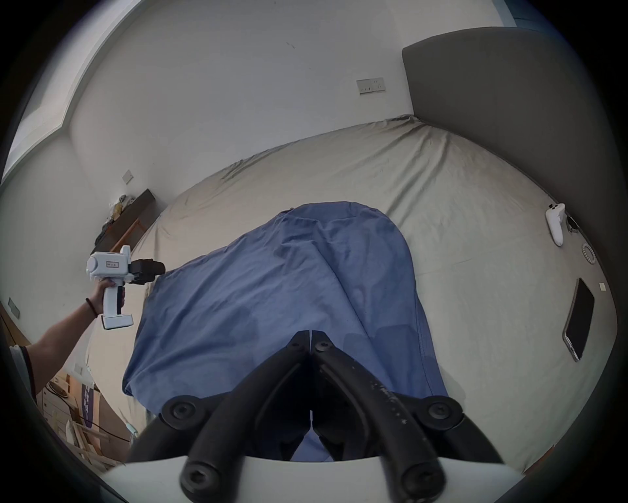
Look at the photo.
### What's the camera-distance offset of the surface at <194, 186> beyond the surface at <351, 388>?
roughly 119 centimeters

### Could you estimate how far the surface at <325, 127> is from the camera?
roughly 103 centimeters

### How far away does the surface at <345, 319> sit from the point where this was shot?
roughly 22 centimeters

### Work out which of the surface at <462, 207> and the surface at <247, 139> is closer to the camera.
the surface at <462, 207>

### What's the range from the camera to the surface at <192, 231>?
roughly 61 centimeters

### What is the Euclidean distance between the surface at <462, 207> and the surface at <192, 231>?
roughly 84 centimeters

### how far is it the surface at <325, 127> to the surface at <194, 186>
roughly 110 centimeters

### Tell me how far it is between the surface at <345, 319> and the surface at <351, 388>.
roughly 17 centimeters

